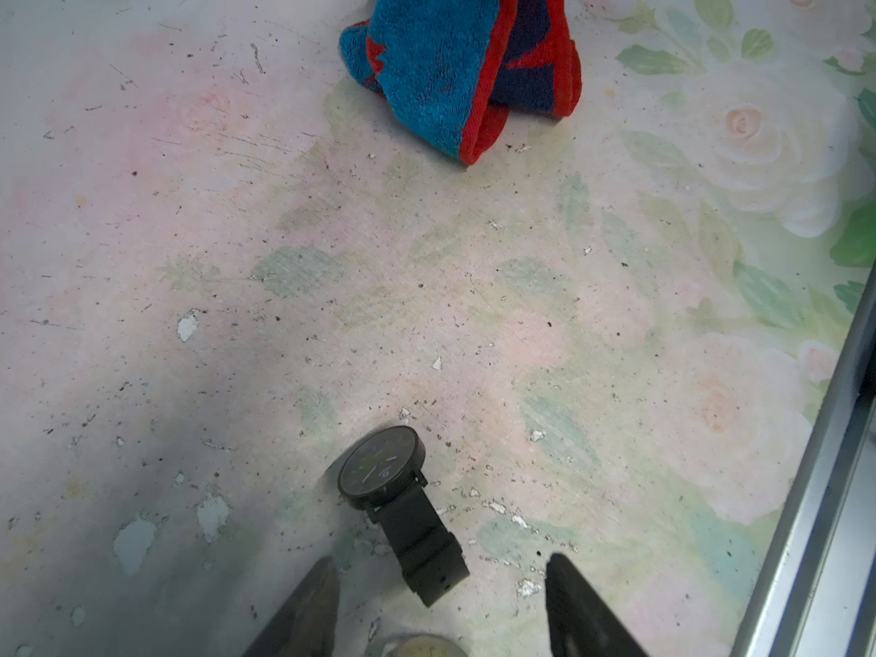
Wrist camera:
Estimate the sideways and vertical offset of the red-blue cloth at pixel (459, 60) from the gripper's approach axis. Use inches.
Right: 0.4 in, up: 5.1 in.
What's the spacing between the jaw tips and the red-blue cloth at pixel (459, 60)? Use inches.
Roughly 8.6 in.
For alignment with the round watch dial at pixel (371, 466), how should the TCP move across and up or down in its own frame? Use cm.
Left: 3.0 cm, down: 2.3 cm.
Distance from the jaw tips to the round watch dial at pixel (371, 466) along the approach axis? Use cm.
Roughly 5.7 cm.
